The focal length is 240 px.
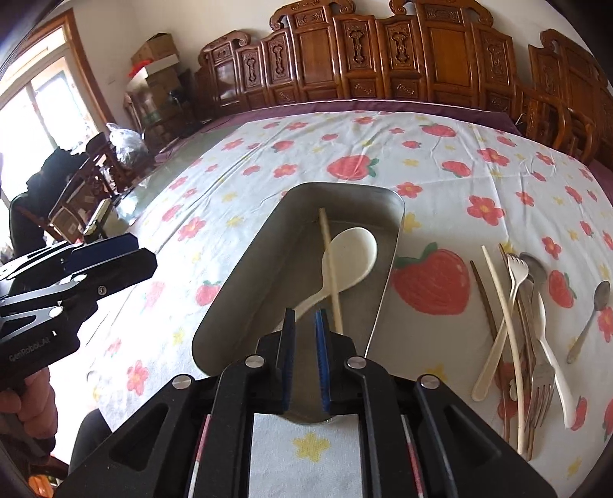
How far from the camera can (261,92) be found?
1218 millimetres

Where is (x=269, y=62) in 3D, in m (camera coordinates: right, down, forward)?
(-0.215, -1.193, 1.054)

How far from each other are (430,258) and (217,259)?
0.249 m

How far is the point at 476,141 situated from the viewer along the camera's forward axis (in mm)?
339

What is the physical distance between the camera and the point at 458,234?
0.222m

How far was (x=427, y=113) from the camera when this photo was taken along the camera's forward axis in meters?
0.716

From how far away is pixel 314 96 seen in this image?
1102mm

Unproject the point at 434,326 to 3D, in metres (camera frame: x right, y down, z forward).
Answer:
(0.109, 0.057, 0.172)

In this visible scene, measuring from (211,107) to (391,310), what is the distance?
1.924 metres

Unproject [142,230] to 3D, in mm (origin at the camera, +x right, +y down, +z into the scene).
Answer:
(-342, -60, 408)

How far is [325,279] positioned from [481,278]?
0.514 feet

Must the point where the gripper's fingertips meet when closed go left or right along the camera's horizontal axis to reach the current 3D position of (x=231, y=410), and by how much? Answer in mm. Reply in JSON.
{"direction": "left", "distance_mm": 21}

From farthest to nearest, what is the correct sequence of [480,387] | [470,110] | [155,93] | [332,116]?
[155,93] → [470,110] → [332,116] → [480,387]

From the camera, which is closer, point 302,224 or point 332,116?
point 302,224

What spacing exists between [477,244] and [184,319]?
0.338 m

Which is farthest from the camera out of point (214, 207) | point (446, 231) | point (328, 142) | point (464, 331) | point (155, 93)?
point (155, 93)

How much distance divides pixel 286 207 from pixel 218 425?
22.0 cm

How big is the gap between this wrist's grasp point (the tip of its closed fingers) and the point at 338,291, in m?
0.079

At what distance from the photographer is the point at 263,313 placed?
22.1 centimetres

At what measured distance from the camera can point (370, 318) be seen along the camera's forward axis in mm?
192

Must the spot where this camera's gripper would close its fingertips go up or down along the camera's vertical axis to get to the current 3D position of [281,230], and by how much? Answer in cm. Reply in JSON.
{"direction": "up", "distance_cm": 6.6}

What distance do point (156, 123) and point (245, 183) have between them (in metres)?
1.521

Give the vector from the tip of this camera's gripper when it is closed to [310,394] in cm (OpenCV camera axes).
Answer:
(0.3, 7.0, 3.5)

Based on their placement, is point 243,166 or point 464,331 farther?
point 243,166

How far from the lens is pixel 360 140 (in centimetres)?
40.6

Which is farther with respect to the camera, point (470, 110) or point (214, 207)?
point (470, 110)

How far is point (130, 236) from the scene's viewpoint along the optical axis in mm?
134
